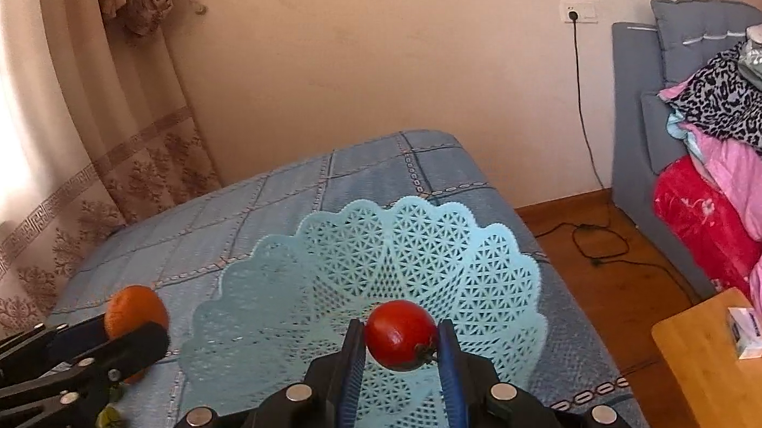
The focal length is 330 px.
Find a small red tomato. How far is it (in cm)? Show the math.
Location: (400, 330)
Edges: (401, 300), (401, 370)
Apparent size = 370 - 300 = 70 px
True size ≈ 2.6 cm
Depth = focal length * true size / apparent size = 330 * 2.6 / 70 = 12.3 cm
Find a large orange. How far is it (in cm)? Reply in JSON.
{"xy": [136, 306], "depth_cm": 12.2}
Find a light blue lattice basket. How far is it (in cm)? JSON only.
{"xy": [286, 303], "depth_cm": 24.8}
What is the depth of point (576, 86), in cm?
109.2
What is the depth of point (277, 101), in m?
1.075
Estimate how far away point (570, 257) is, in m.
1.210
